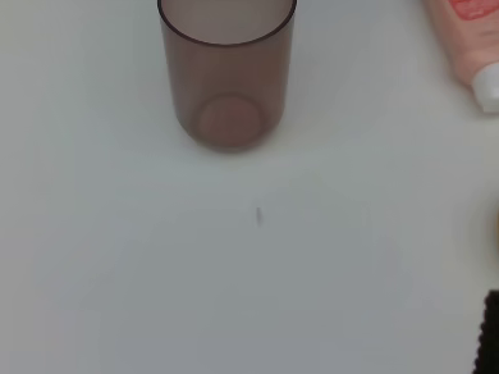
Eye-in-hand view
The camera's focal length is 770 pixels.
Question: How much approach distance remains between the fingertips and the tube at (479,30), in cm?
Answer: Around 33 cm forward.

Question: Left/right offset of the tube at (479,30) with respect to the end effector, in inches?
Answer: 6 in to the right to line up with the tube at (479,30).

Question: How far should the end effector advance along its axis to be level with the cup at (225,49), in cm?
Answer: The cup at (225,49) is 24 cm ahead.

